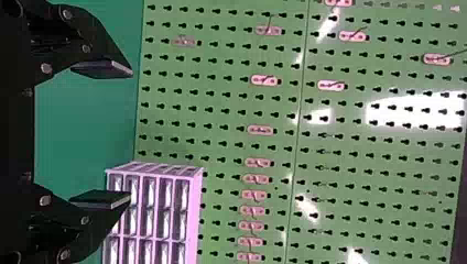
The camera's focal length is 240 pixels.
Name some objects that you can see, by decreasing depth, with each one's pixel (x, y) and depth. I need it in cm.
green metal pegboard: [321, 133], 74.6 cm
pink pegboard hook: [245, 241], 73.8 cm
pink pegboard hook: [246, 226], 73.6 cm
pink pegboard hook: [246, 210], 73.6 cm
pink pegboard hook: [249, 195], 73.2 cm
pink pegboard hook: [249, 178], 73.2 cm
pink pegboard hook: [250, 162], 72.8 cm
pink pegboard hook: [254, 130], 72.5 cm
pink pegboard hook: [182, 41], 72.2 cm
pink pegboard hook: [323, 85], 71.5 cm
pink pegboard hook: [268, 80], 71.5 cm
pink pegboard hook: [261, 30], 71.3 cm
pink pegboard hook: [357, 36], 70.2 cm
pink pegboard hook: [430, 58], 69.4 cm
purple drawer organizer: [160, 223], 59.1 cm

